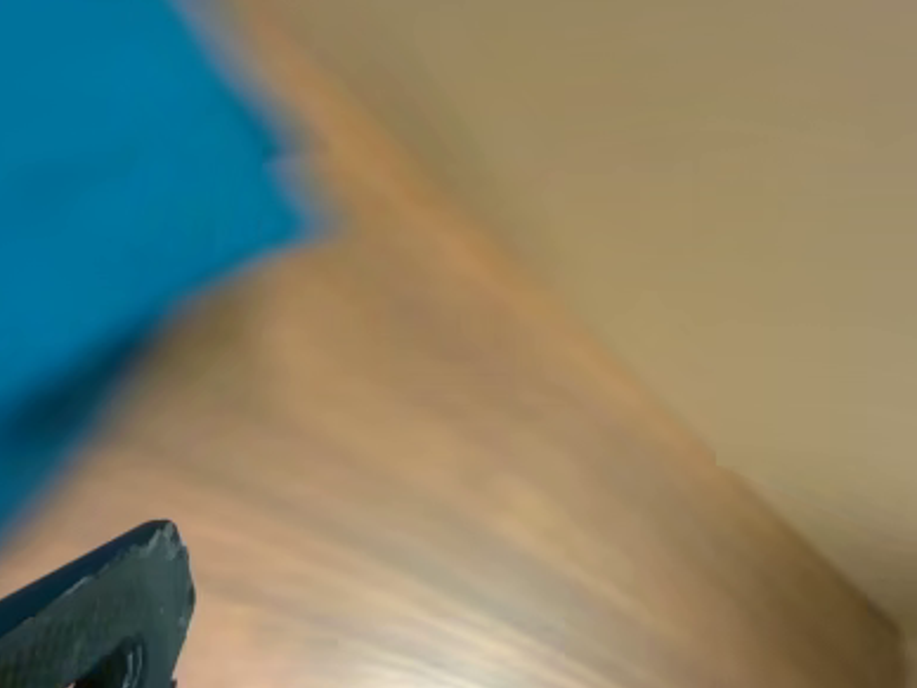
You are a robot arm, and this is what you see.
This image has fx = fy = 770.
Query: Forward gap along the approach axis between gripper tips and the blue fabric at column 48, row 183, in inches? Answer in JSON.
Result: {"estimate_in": 5.9}
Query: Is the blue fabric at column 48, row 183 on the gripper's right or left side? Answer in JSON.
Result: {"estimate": "left"}
